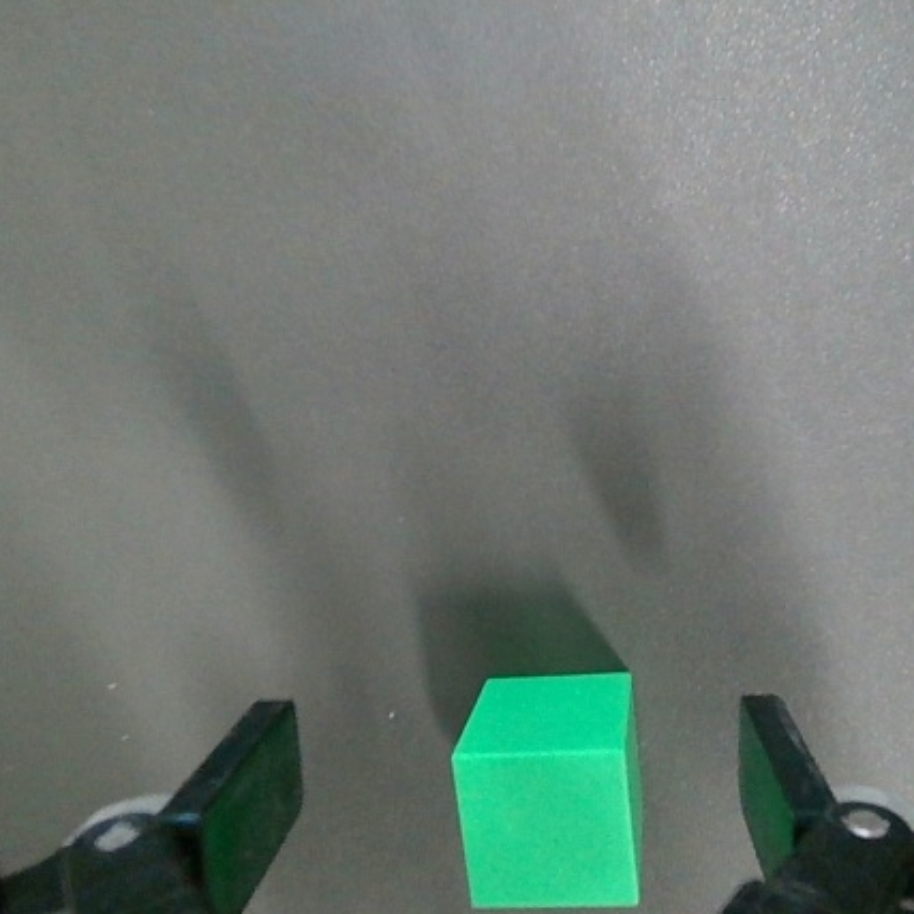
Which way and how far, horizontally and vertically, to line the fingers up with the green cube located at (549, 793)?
Right 0.006 m, down 0.005 m.
